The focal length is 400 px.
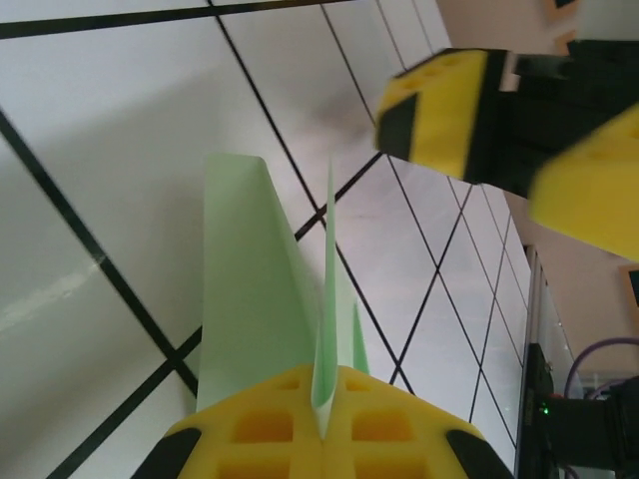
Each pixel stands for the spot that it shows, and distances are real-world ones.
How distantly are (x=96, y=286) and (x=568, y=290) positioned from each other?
0.728m

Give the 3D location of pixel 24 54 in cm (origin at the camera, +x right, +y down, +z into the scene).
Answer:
(-7.9, -5.1, 10.5)

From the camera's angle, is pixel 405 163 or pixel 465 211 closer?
pixel 405 163

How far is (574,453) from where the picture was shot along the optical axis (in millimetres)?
368

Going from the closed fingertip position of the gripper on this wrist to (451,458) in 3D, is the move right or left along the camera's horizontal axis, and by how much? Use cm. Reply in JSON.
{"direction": "right", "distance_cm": 1.8}

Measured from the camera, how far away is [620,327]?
0.643m

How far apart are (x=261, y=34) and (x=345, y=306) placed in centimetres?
13.8

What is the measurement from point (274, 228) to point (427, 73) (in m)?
0.097

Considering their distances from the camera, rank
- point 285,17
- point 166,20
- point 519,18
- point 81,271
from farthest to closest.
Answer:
point 519,18
point 285,17
point 166,20
point 81,271

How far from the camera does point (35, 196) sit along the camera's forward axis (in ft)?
0.330

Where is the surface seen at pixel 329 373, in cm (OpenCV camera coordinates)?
(0.2, 2.5, 7.4)

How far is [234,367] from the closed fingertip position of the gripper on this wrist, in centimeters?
4.7

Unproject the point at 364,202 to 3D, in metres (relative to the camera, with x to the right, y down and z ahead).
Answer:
(0.028, -0.023, 0.233)

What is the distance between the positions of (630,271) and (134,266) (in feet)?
2.350

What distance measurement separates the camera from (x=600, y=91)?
6.00 inches

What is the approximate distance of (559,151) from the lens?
171 millimetres

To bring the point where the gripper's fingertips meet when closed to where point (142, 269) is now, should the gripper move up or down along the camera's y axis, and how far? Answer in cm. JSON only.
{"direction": "up", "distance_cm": 2.6}

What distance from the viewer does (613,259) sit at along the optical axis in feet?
1.960

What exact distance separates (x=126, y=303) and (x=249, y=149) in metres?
0.082

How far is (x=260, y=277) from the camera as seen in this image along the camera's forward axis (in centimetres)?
14.0

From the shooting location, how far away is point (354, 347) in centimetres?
19.6

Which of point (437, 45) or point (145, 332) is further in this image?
point (437, 45)

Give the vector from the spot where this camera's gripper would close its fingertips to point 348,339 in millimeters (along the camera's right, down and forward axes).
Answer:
(14, 14, 99)

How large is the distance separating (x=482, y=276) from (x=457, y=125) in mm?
247

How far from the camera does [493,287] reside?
40.7 centimetres

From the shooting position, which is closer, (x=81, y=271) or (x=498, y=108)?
(x=81, y=271)

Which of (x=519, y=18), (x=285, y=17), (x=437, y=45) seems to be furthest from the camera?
(x=519, y=18)
